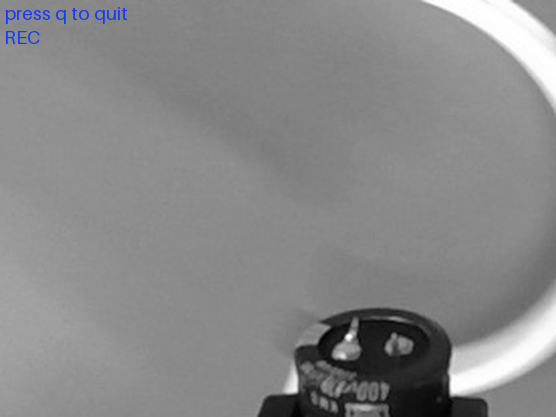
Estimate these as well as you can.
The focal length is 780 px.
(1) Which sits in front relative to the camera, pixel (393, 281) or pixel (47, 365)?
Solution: pixel (393, 281)
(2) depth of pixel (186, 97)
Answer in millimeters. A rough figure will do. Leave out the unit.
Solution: 332
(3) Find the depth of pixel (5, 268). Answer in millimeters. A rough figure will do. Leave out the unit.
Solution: 410
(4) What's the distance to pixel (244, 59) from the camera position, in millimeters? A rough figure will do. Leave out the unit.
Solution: 314
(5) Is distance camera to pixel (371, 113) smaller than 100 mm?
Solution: no
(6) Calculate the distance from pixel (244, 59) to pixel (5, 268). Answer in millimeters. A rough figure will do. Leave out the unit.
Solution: 175
